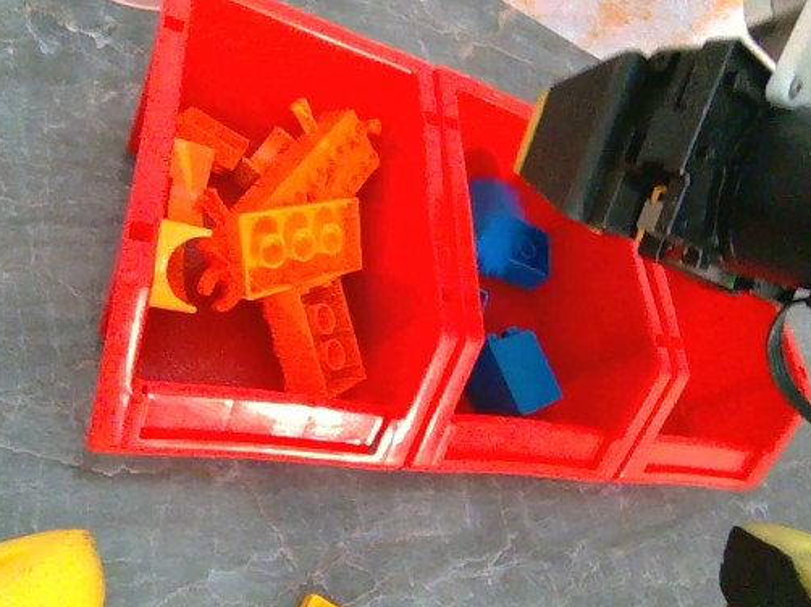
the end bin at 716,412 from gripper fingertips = 14.2 inches
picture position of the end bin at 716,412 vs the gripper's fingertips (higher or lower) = higher
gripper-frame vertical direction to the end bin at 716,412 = down
